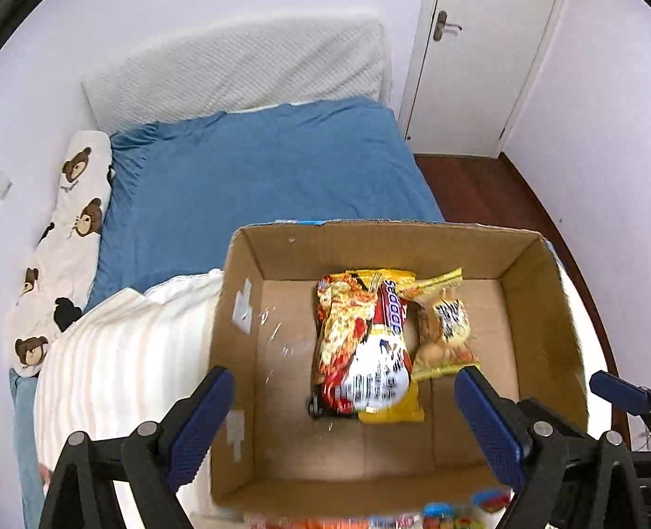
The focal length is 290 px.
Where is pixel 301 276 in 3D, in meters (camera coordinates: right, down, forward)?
(-0.024, 0.012, 0.287)

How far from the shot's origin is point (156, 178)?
78.3cm

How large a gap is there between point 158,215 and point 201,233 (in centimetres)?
17.9

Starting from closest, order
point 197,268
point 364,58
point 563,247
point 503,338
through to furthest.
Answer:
point 503,338 → point 197,268 → point 364,58 → point 563,247

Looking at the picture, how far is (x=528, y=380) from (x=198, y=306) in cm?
34.7

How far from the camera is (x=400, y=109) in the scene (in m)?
1.15

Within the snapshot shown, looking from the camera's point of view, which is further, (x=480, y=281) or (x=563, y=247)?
(x=563, y=247)

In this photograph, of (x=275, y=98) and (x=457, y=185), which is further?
(x=457, y=185)

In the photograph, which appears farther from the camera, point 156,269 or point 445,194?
point 445,194

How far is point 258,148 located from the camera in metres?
0.82

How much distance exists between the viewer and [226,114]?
3.119ft

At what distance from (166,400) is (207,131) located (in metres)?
0.94

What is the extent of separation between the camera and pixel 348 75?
2.966 feet

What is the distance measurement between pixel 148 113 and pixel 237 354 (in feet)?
3.90

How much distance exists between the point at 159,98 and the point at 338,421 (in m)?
1.24

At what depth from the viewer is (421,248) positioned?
24.7 centimetres

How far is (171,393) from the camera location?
228mm

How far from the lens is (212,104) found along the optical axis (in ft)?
3.07

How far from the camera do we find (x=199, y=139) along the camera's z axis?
87.3cm

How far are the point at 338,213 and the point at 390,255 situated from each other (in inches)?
16.11

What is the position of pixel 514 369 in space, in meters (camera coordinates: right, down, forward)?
(0.195, 0.106, 0.237)

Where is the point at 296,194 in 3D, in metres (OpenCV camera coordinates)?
(-0.073, -0.173, 0.702)

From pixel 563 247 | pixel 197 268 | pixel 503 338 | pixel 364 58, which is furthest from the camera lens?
pixel 563 247
